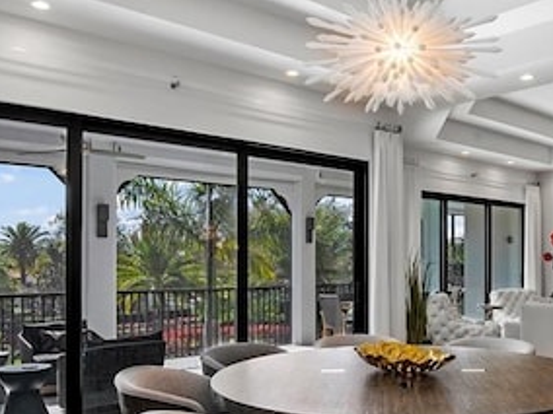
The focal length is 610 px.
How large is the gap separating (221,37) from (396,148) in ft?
9.30

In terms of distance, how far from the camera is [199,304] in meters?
5.69

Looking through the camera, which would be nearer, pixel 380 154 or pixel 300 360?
pixel 300 360

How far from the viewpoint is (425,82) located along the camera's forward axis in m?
3.08

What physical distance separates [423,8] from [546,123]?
6.73 meters

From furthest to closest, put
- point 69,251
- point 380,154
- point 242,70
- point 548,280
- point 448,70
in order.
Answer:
point 548,280 > point 380,154 > point 242,70 > point 69,251 > point 448,70

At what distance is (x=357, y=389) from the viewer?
2.35 metres

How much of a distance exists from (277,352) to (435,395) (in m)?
1.63

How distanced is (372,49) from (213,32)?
79.4 inches

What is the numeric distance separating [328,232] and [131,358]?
2.72 meters

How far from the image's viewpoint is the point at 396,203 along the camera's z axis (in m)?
6.88

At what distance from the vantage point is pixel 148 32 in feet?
15.4

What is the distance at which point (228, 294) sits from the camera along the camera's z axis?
18.8ft

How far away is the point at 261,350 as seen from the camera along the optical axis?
147 inches

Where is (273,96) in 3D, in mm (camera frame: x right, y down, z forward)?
(1, -1027, 5898)

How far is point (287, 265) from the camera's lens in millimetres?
6509

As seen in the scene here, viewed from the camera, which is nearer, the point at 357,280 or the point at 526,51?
the point at 526,51

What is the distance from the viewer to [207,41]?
4.87 meters

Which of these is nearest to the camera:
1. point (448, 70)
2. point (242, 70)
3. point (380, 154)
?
point (448, 70)

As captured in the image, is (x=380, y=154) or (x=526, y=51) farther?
(x=380, y=154)

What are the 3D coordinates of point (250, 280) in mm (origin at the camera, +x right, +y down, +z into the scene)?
(-231, 721, 5909)

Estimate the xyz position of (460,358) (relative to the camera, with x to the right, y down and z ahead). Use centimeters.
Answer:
(97, 80, 306)

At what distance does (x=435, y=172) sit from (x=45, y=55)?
213 inches
